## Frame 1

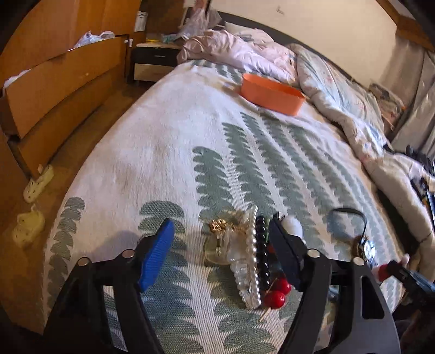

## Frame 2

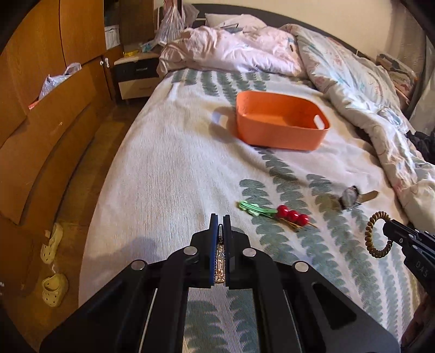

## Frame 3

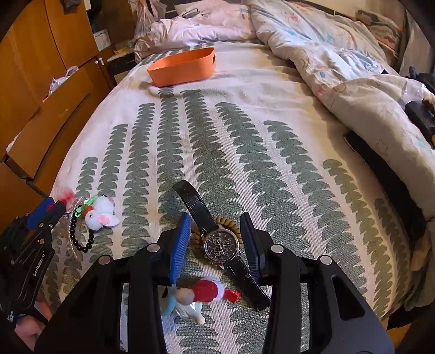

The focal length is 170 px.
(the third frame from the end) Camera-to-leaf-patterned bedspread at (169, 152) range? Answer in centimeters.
The depth is 21.9 centimetres.
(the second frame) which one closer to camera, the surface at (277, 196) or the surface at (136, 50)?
Going with the surface at (277, 196).
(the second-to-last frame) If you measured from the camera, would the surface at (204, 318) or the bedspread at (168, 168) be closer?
The closer one is the surface at (204, 318).
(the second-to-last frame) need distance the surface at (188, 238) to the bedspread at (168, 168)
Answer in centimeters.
12.1 centimetres or so.
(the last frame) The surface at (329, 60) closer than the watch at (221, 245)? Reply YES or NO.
NO
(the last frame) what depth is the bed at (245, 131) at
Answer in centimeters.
Its depth is about 25.9 centimetres.
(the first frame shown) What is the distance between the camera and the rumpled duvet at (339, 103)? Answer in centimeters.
That's 94.0 centimetres.
